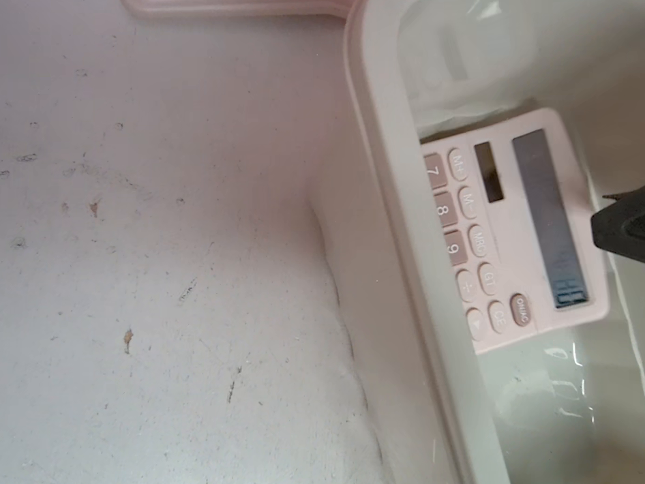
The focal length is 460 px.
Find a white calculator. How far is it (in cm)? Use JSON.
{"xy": [508, 182], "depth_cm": 25.5}
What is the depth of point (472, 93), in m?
0.236
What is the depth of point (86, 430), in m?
0.214
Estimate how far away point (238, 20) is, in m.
0.264
